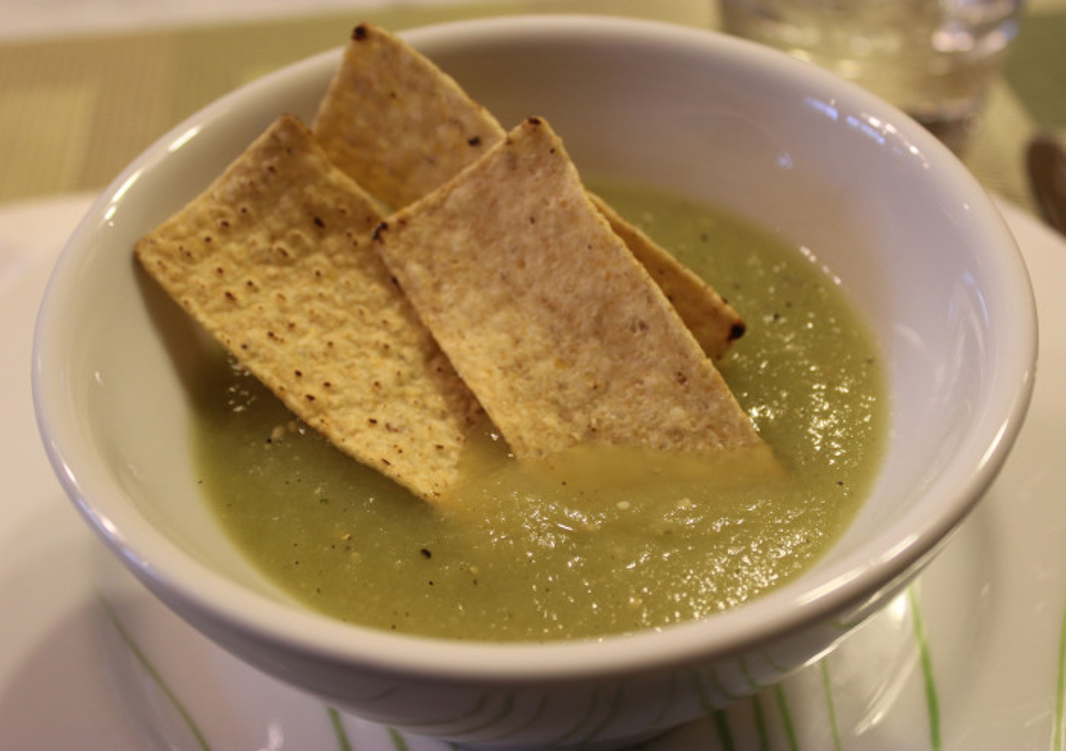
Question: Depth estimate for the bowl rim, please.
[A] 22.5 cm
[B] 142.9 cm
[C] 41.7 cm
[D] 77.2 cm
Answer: [A] 22.5 cm

